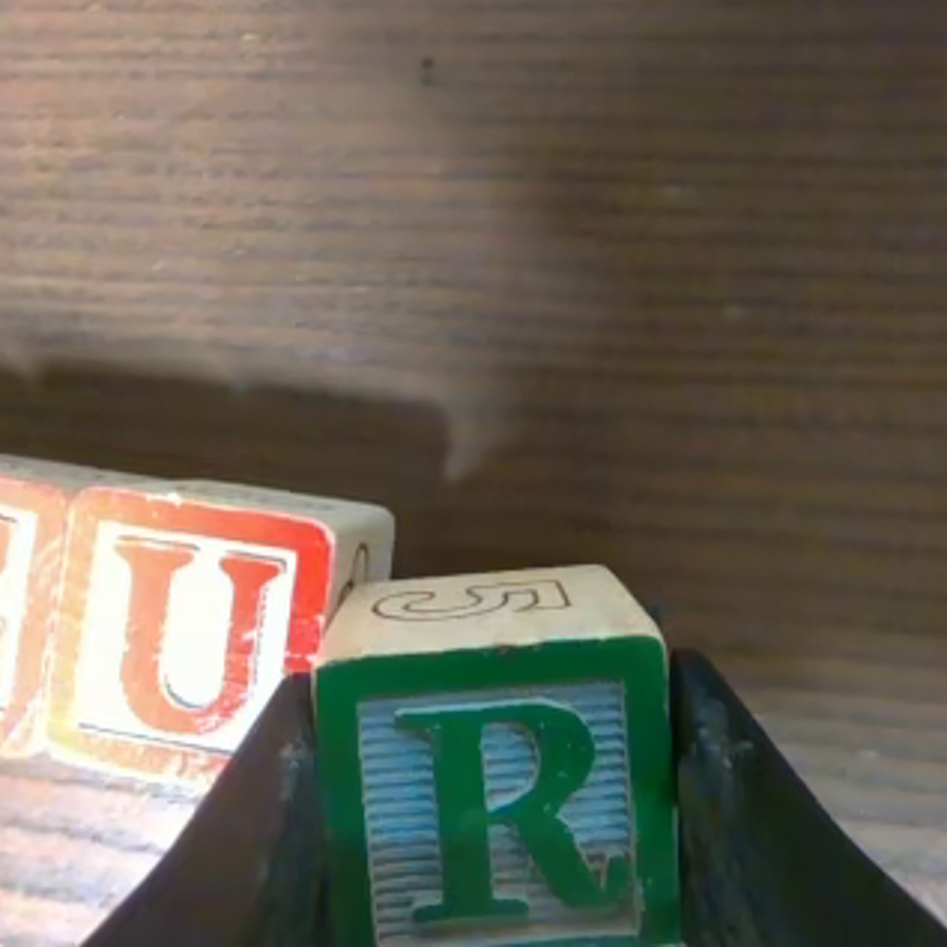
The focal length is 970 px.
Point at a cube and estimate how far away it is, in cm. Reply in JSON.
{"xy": [491, 673], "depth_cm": 8.2}
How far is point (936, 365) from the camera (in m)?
0.123
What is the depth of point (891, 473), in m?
0.123
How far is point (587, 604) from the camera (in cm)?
9.5
